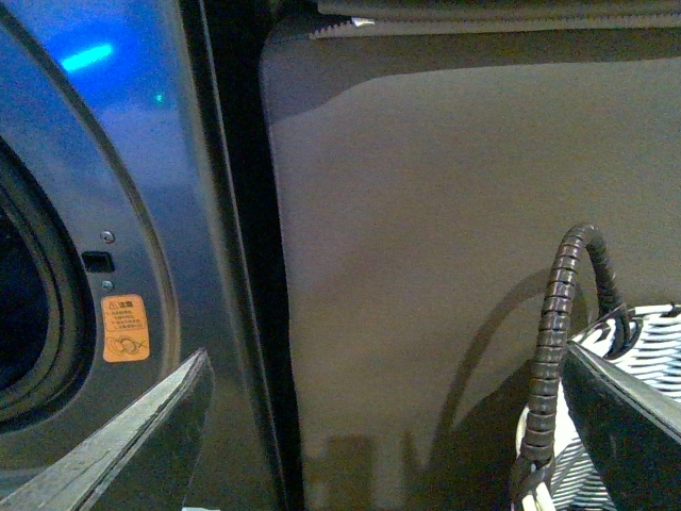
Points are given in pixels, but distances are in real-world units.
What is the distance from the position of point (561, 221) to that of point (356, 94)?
0.148m

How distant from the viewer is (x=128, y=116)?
0.227m

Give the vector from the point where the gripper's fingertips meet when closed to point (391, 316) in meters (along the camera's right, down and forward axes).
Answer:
(0.029, 0.018, 0.209)

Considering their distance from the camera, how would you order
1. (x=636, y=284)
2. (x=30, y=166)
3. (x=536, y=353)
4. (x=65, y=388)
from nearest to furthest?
(x=536, y=353), (x=30, y=166), (x=636, y=284), (x=65, y=388)

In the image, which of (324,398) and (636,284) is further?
(324,398)

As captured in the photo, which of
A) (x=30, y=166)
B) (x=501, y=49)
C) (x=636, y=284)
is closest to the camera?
(x=501, y=49)

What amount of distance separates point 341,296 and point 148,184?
14.5 centimetres

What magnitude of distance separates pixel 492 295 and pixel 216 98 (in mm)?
217

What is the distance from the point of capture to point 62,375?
0.339 meters

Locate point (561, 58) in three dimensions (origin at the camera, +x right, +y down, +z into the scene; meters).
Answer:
(0.115, -0.106, 0.219)

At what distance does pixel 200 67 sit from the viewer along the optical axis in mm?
221

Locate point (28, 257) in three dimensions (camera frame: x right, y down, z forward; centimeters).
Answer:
(-22.2, -0.2, 29.7)

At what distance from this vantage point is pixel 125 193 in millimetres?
251

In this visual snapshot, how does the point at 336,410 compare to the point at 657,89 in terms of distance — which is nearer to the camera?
the point at 657,89

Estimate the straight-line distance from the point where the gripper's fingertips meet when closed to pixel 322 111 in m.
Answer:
0.177

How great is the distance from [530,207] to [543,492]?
160 mm

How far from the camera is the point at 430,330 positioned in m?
0.312

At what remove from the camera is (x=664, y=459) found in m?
0.070

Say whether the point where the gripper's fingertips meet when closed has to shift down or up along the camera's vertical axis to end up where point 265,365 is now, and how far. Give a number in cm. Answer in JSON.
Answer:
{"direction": "down", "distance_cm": 6.4}

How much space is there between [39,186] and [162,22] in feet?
0.452

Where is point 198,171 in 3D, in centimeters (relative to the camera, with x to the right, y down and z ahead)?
(-8.1, -5.1, 24.1)

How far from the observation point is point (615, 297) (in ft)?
0.837

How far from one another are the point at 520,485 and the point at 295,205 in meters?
0.192

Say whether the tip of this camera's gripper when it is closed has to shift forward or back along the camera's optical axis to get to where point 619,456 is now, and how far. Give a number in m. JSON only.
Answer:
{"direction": "back", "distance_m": 0.020}

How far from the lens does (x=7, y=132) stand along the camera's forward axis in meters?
0.237

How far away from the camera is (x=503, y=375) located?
1.075 feet

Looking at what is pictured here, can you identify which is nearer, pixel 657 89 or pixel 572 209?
pixel 657 89
